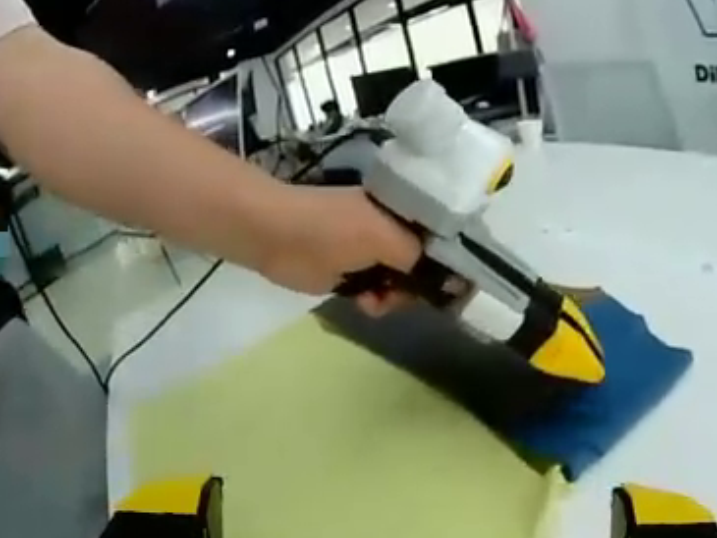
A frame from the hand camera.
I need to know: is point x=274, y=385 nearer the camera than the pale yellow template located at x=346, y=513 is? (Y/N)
N
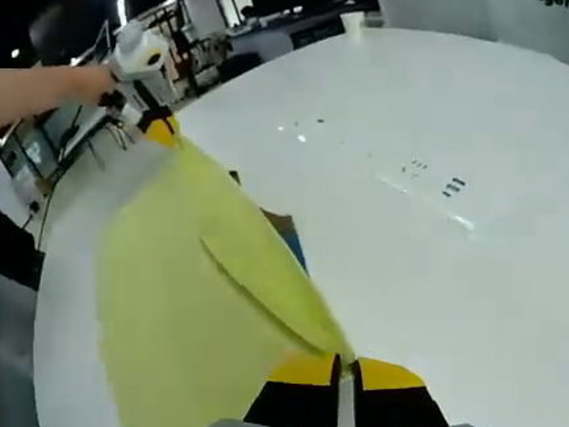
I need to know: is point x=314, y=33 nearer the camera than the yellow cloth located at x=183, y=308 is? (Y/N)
N
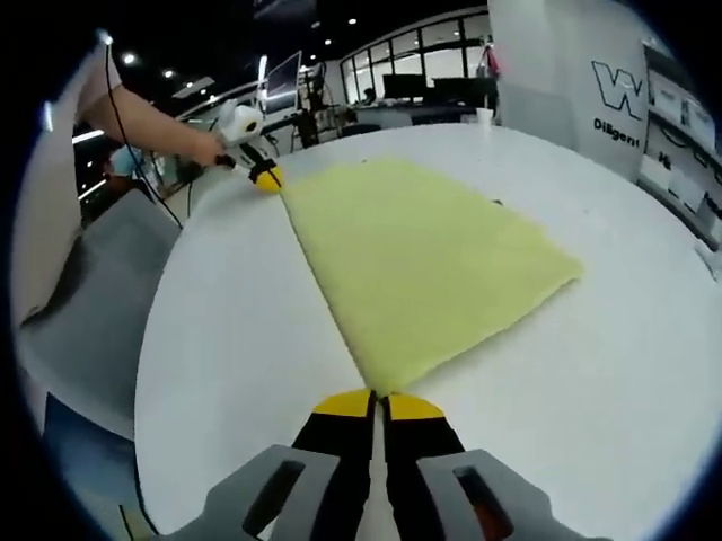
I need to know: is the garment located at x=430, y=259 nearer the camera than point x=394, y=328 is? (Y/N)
N
